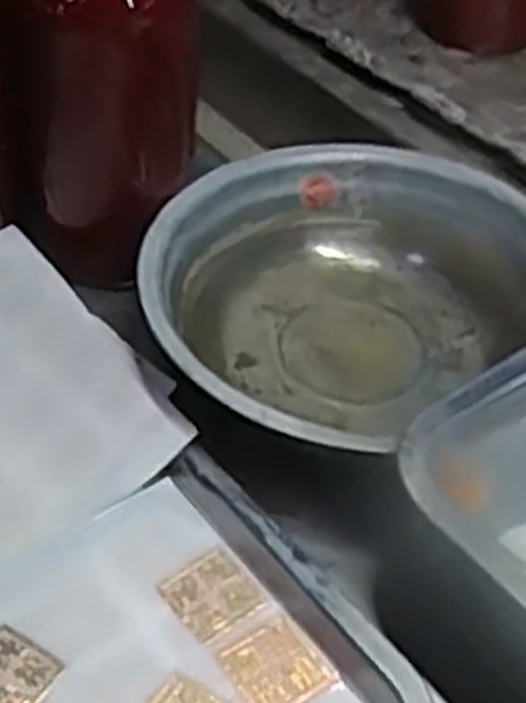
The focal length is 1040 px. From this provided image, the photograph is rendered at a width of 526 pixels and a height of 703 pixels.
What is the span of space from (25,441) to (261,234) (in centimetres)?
17.9

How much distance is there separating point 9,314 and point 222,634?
196 millimetres

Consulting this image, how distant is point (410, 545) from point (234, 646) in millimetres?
84

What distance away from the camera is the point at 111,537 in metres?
0.43

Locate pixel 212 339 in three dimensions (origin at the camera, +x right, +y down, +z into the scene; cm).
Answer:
(-2.5, -0.6, 51.1)

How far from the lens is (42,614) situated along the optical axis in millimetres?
403

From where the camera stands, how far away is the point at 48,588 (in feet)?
1.34

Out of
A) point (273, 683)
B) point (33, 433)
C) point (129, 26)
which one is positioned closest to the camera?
point (273, 683)

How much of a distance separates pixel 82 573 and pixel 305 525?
0.10 metres

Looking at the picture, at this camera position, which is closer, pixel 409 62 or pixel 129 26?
pixel 129 26

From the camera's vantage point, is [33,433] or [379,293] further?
[379,293]

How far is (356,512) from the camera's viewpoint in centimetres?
43.5

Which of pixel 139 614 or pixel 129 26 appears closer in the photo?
pixel 139 614

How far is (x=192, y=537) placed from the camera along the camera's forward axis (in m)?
0.43

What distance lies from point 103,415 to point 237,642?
0.12m

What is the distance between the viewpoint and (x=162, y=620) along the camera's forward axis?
40.5 cm

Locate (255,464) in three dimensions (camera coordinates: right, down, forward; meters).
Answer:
(-0.004, 0.048, 0.442)

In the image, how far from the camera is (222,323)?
519mm

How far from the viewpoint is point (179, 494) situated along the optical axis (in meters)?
0.45

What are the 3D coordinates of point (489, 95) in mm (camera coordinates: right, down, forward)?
(138, -157, 662)

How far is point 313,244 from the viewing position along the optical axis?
0.57 m

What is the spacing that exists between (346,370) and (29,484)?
163 millimetres

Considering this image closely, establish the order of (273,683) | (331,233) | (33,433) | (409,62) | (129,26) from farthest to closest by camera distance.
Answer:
1. (409,62)
2. (331,233)
3. (129,26)
4. (33,433)
5. (273,683)
